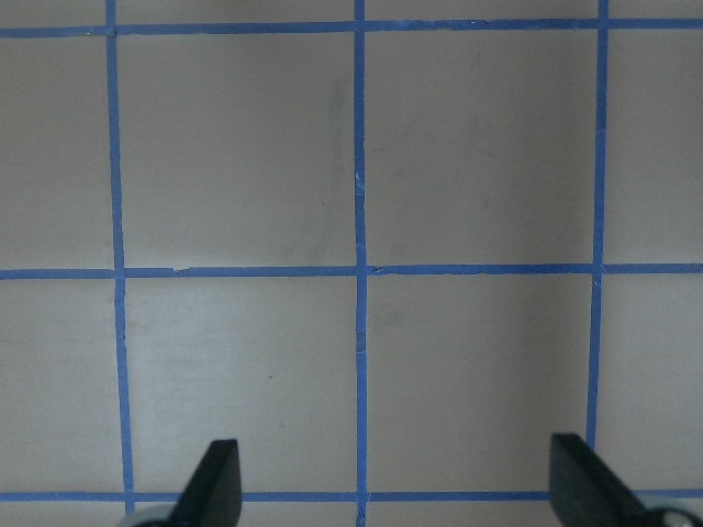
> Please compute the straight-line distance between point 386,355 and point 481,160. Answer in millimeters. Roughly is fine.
As the crow flies, point 386,355 to point 481,160 is 215 millimeters.
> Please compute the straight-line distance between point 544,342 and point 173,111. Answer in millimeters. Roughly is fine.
As the crow flies, point 544,342 to point 173,111 is 434 millimeters.
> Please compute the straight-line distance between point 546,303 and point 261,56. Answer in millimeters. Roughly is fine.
As the crow flies, point 546,303 to point 261,56 is 372 millimeters.
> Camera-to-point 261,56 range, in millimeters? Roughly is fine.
The distance between the lens and point 261,56 is 495 millimeters.
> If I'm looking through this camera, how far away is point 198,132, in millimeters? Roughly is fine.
The picture puts point 198,132 at a depth of 501 millimeters.
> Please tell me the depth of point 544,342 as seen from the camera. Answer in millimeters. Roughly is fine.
The estimated depth of point 544,342 from the camera is 514 millimeters.
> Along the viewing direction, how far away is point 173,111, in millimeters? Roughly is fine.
The distance between the lens and point 173,111 is 499 millimeters.
